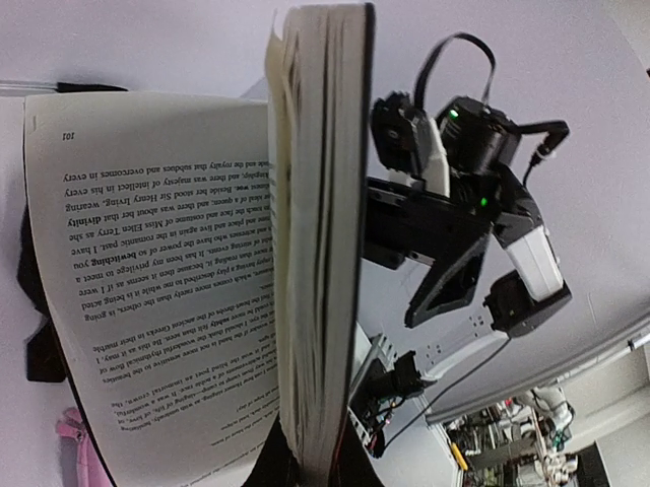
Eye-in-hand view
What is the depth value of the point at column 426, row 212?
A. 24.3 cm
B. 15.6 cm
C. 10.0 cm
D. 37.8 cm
A. 24.3 cm
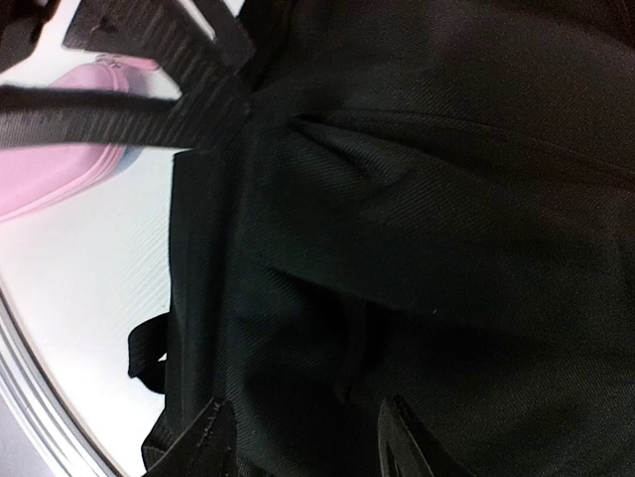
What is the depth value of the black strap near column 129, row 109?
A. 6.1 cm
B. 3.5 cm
A. 6.1 cm
